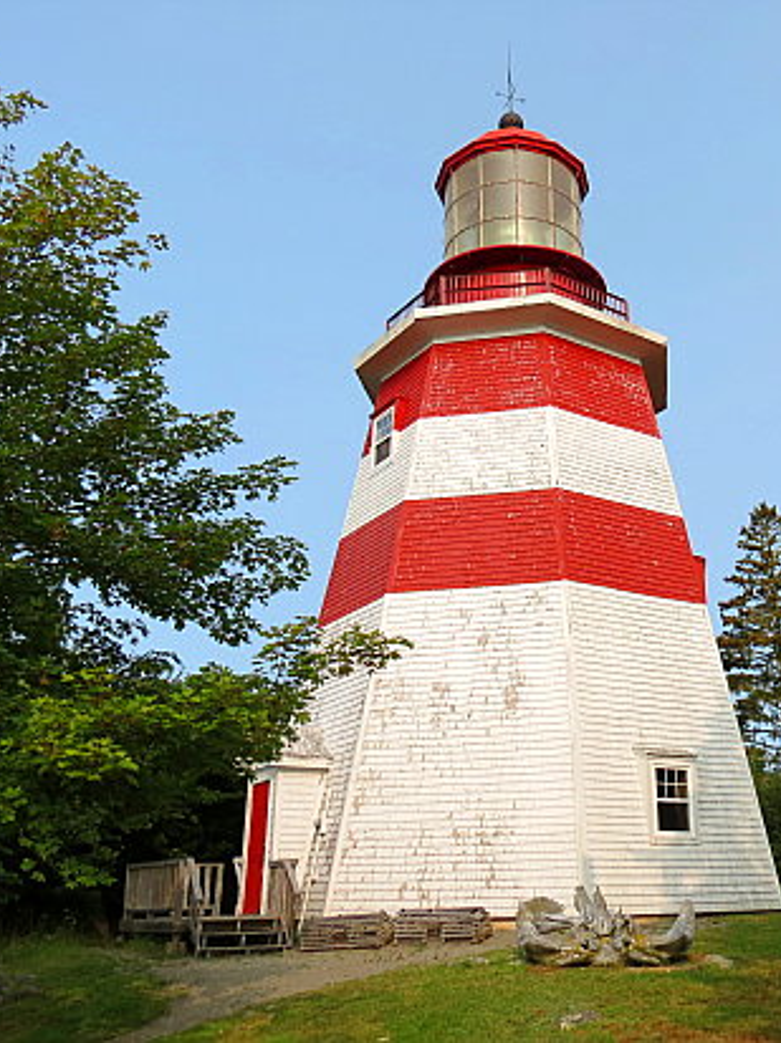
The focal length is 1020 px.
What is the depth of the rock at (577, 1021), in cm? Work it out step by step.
Edges: (558, 1025), (600, 1016)
True size ≈ 36.8 cm
Size in pixels = sqrt((600 - 558)^2 + (1025 - 1016)^2) = 43 px
Distance = focal length * true size / size in pixels = 1020 * 36.8 / 43 = 872.9 cm
